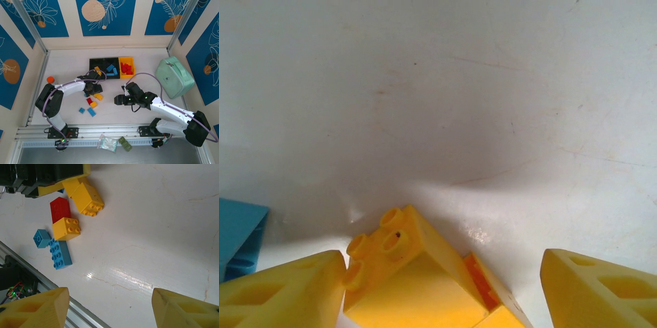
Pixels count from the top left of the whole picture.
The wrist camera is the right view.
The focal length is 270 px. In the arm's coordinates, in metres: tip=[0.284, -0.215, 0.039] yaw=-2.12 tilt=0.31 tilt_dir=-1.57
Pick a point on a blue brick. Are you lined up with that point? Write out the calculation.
Blue brick: pixel (239, 236)
Going straight down, the gripper lands at: (442, 263)
Error right in the picture ≈ -0.062 m
Error up in the picture ≈ 0.016 m
Picture right, in the arm's axes = (cos(yaw), sin(yaw)) = (cos(-2.12), sin(-2.12)) = (-0.522, -0.853)
Picture up, in the arm's axes = (-sin(yaw), cos(yaw)) = (0.853, -0.522)
Move = error right × picture right + error up × picture up = -0.062 × (-0.522, -0.853) + 0.016 × (0.853, -0.522) = (0.046, 0.045) m
Goal = tip + move = (0.284, -0.215) + (0.046, 0.045) = (0.330, -0.170) m
Distance to move = √(0.046² + 0.045²) = 0.064 m
Lined up (within 0.02 m)? 0.064 ≥ 0.02, so no
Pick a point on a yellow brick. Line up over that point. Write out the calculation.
Yellow brick: pixel (405, 274)
Going straight down, the gripper lands at: (442, 263)
Error right in the picture ≈ -0.014 m
Error up in the picture ≈ 0.008 m, ignoring height (the point only appears below the landing spot because of the viewpoint)
Picture right, in the arm's axes = (cos(yaw), sin(yaw)) = (cos(-2.12), sin(-2.12)) = (-0.522, -0.853)
Picture up, in the arm's axes = (-sin(yaw), cos(yaw)) = (0.853, -0.522)
Move = error right × picture right + error up × picture up = -0.014 × (-0.522, -0.853) + 0.008 × (0.853, -0.522) = (0.014, 0.008) m
Goal = tip + move = (0.284, -0.215) + (0.014, 0.008) = (0.298, -0.207) m
Distance to move = √(0.014² + 0.008²) = 0.016 m
Lined up before moving (within 0.02 m)? 0.016 < 0.02, so yes
